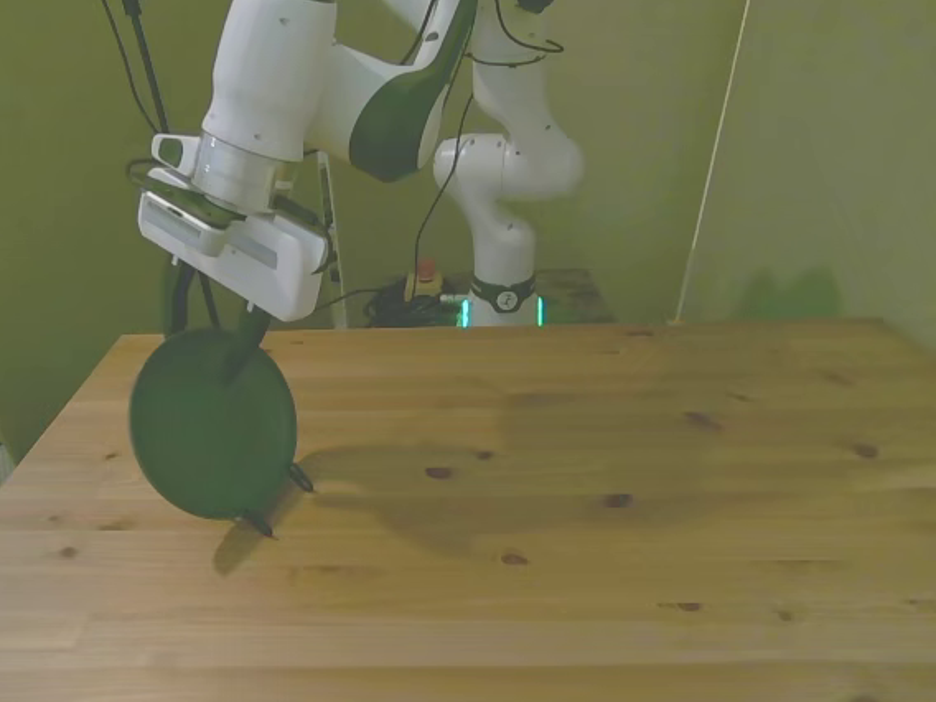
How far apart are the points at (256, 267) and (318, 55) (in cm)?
17.8
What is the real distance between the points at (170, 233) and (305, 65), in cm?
20.4
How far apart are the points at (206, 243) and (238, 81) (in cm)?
14.6
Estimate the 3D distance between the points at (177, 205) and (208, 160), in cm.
8.5
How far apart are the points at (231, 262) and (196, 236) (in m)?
0.046
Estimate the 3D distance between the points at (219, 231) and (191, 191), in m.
0.042
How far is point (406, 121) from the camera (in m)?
0.552
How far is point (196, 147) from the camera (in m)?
0.531
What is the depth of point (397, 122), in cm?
55.0
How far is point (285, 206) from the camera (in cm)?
54.3
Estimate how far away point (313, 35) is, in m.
0.492
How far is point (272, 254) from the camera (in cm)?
54.9
